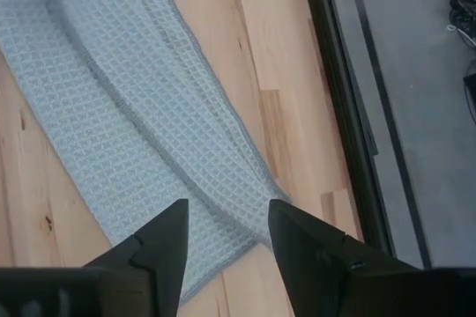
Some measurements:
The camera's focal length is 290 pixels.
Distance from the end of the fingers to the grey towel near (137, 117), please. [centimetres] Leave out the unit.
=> 15.6
